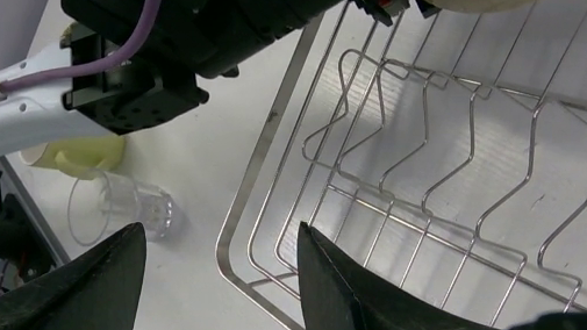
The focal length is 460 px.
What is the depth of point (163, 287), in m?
0.520
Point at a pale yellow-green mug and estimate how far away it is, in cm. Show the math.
Location: (72, 157)
Edge pixels: (25, 163), (124, 154)
Apparent size = sqrt((124 - 25)^2 + (163 - 154)^2) = 99 px
Real size: about 12.0 cm
Depth = focal length * real size / apparent size = 460 * 12.0 / 99 = 55.8 cm
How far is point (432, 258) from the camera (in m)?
0.334
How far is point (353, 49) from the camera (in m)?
0.402
